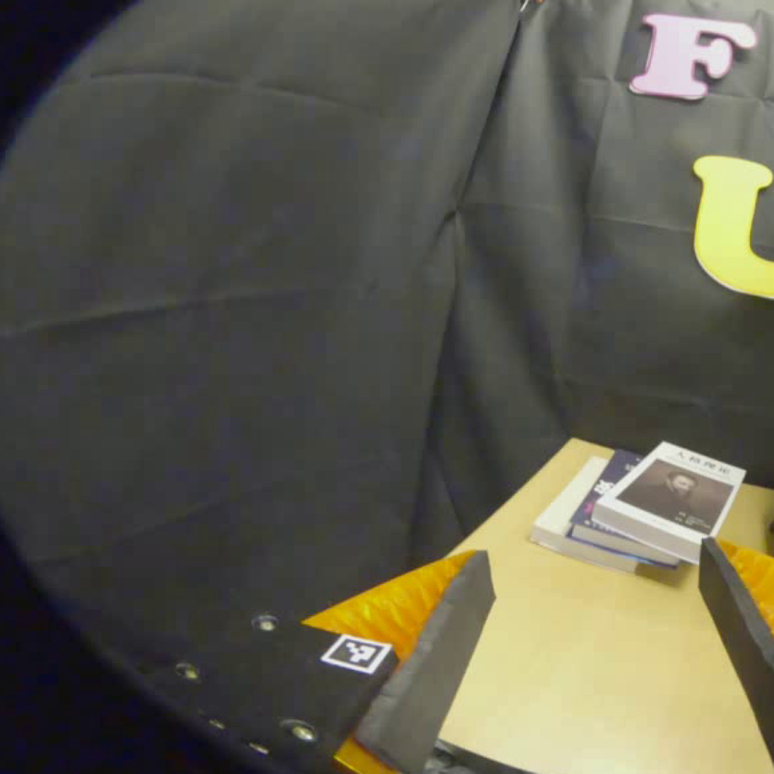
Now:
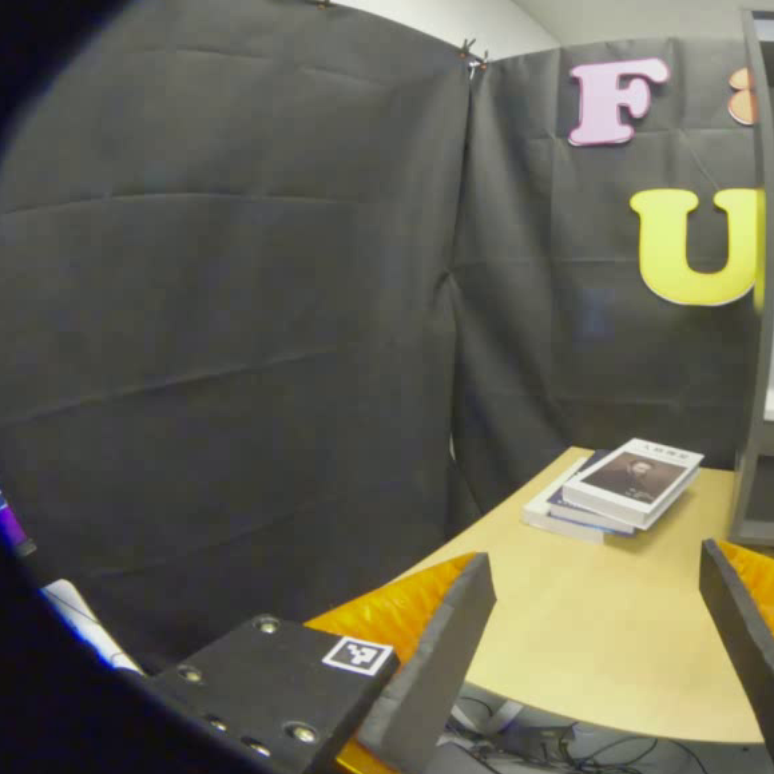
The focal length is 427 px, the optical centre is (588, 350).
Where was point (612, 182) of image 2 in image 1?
[674, 140]
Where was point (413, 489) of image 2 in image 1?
[379, 474]
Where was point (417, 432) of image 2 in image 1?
[392, 405]
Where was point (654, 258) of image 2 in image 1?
[712, 233]
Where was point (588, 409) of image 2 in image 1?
[601, 398]
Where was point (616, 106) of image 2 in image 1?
[692, 61]
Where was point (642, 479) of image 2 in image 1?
[688, 499]
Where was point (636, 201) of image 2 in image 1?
[702, 165]
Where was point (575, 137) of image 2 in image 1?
[638, 84]
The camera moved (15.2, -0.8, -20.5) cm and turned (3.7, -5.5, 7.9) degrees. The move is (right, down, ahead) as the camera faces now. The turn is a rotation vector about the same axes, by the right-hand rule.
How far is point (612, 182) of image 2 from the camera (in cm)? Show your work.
In image 1: (674, 140)
Lens distortion: too large to triangulate
Depth ≈ 112.7 cm
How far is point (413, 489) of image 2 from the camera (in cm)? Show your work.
In image 1: (379, 474)
Lens distortion: too large to triangulate
Depth ≈ 112.0 cm
